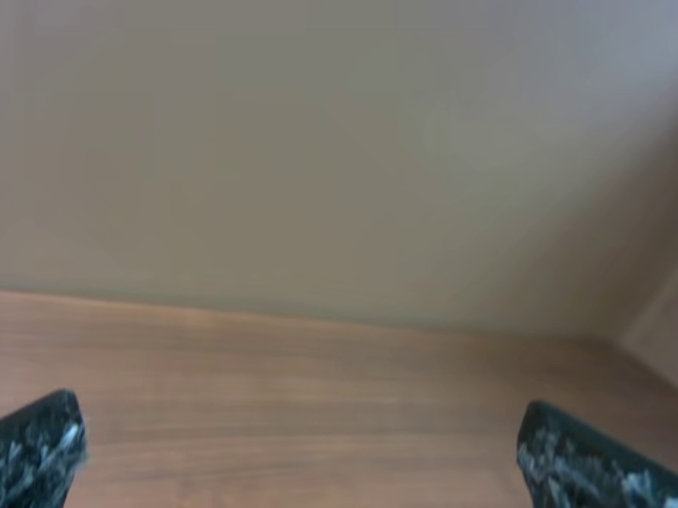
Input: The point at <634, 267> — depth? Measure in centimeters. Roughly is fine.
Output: 92 centimeters
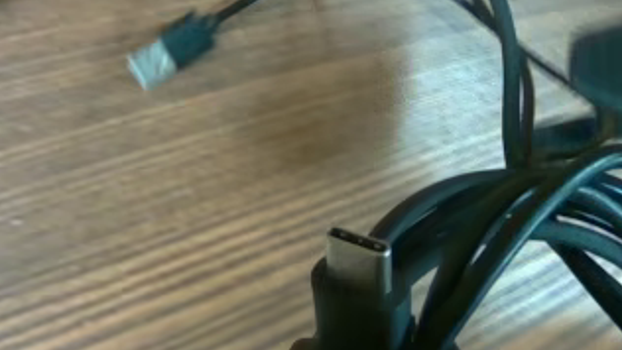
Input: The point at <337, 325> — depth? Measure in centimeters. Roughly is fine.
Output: 9 centimeters
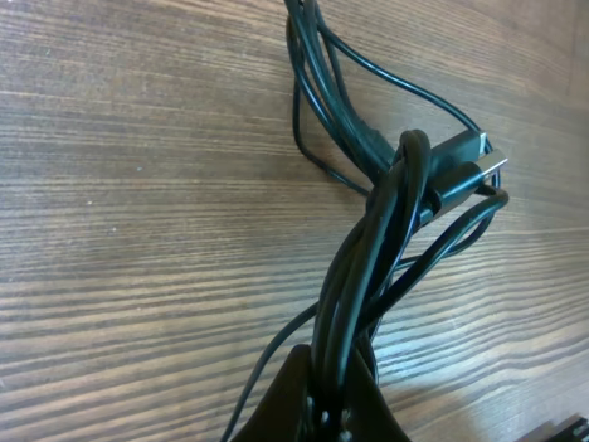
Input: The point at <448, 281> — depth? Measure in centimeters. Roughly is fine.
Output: 30 centimeters
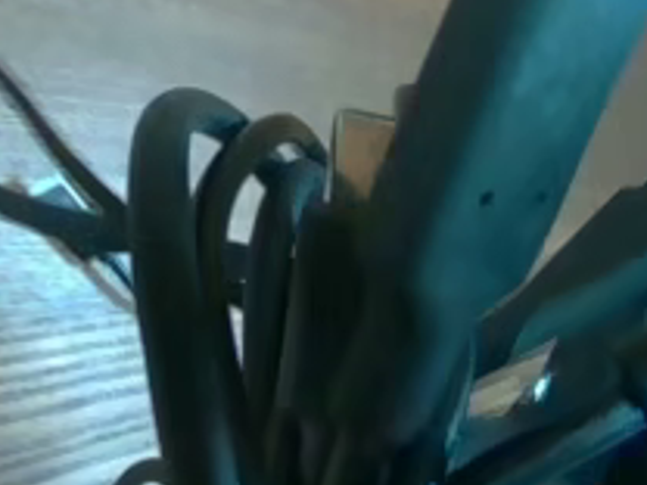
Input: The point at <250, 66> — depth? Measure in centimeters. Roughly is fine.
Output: 37 centimeters
